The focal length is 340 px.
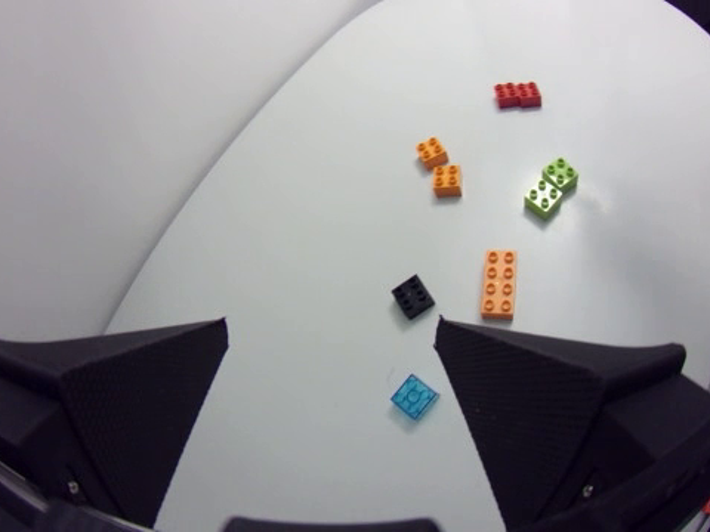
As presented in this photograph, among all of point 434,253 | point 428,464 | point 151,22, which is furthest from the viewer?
point 151,22

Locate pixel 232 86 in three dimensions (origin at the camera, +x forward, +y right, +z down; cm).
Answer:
(60.9, -25.7, -38.2)

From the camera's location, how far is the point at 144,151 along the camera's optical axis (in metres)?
0.531

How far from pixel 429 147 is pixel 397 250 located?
140 mm

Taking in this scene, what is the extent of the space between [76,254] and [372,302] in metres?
0.584

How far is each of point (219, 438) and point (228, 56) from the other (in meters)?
0.696

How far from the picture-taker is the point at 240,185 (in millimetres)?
565

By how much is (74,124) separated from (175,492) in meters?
0.627

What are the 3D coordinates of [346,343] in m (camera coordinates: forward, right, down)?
(0.353, -0.008, 0.083)

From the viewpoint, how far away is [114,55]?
0.393 metres

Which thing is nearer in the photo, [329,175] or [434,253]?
[434,253]

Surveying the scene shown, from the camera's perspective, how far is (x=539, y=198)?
0.307 meters

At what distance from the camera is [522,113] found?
37.7 centimetres

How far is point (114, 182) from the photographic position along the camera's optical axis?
0.509 metres

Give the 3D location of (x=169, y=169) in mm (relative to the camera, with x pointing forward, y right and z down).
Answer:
(588, -376, -193)

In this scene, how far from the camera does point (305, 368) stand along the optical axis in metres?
0.361

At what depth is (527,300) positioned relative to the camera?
11.45 inches

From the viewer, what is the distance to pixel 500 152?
1.211 feet

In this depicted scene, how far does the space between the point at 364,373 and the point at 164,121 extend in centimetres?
58.0

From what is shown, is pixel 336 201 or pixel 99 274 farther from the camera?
pixel 99 274

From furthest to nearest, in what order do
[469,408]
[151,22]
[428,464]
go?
[151,22] → [428,464] → [469,408]

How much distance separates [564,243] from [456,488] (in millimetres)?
255

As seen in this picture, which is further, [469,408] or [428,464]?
[428,464]
